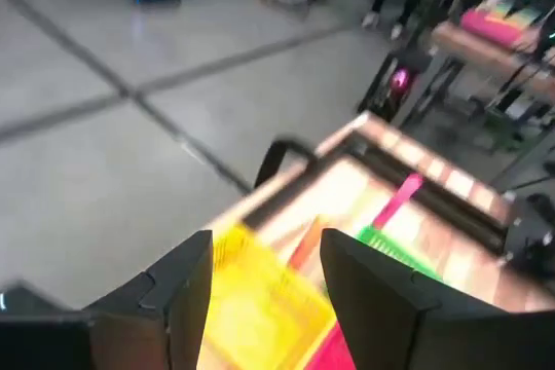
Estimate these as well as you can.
Prompt: Taking x to grow rightward, would the offset dx = x_object - x_centre for the pink marker seen at <412, 184> be positive or negative?
Response: positive

Prompt: To push the pink marker seen at <412, 184> off the farther of the photo's left and right edges, which side of it do I poke, left or right?
Response: right

